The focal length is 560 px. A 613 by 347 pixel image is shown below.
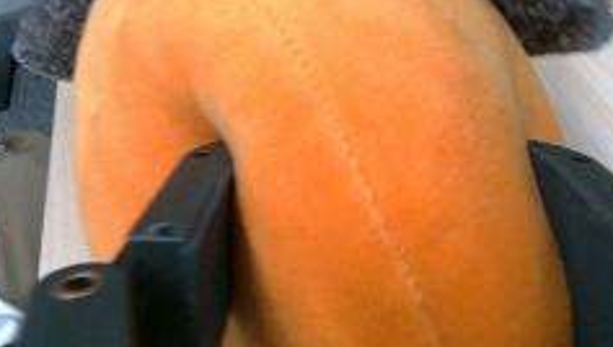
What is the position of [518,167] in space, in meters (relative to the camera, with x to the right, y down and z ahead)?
(0.032, -0.001, 0.084)

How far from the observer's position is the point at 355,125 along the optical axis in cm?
7.7

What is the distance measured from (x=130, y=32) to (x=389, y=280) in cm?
5.9

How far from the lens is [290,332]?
3.12 inches

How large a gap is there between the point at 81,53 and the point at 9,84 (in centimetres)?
133.2

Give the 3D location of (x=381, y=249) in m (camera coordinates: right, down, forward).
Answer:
(0.010, 0.010, 0.074)

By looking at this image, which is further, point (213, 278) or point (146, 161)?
point (146, 161)

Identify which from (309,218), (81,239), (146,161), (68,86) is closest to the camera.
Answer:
(309,218)

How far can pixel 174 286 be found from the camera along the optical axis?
2.76 inches

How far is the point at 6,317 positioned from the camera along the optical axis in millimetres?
291

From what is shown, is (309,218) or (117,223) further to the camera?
(117,223)

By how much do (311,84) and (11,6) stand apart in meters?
1.637

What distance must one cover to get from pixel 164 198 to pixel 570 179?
0.059 meters

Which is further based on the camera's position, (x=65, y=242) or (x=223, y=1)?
(x=65, y=242)

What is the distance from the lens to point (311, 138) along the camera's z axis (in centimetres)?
7.7

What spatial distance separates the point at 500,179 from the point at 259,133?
3.5cm

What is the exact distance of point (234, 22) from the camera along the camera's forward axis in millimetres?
84

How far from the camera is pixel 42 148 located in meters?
0.346

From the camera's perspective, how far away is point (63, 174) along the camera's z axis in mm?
239

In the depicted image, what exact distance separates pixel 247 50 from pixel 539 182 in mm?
51

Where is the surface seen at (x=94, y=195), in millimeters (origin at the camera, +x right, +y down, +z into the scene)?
(-42, 4, 113)

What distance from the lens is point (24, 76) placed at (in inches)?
51.24

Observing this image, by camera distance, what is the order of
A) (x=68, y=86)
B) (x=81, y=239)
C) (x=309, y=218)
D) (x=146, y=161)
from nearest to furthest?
(x=309, y=218), (x=146, y=161), (x=81, y=239), (x=68, y=86)
